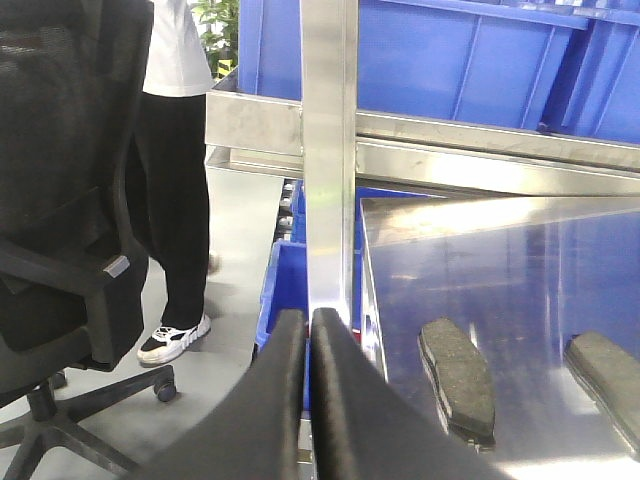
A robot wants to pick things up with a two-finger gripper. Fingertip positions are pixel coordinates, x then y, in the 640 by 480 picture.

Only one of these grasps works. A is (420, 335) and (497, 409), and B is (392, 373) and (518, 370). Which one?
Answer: B

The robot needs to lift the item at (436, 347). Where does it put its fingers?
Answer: [[412, 374], [500, 373]]

